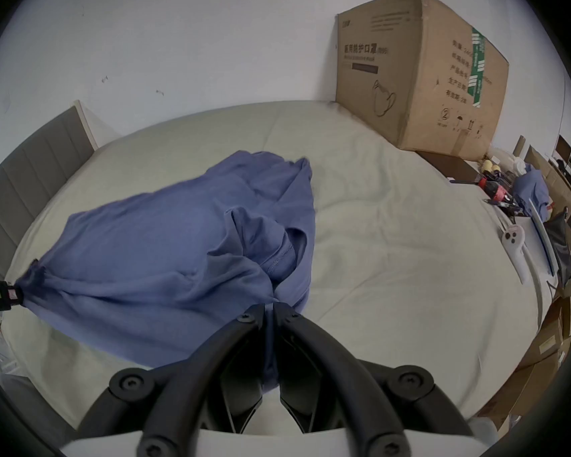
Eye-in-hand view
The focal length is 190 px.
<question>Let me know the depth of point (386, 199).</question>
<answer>31.2 centimetres.</answer>
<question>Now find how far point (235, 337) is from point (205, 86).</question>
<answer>106.7 centimetres.</answer>
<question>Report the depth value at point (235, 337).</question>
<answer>7.0 centimetres.</answer>
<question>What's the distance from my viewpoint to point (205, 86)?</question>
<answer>72.0 centimetres.</answer>
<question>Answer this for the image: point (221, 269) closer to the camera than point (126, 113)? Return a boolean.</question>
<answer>True</answer>
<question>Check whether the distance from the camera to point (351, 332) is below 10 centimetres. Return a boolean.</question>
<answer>False</answer>
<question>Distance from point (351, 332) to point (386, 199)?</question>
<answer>23.8 centimetres.</answer>
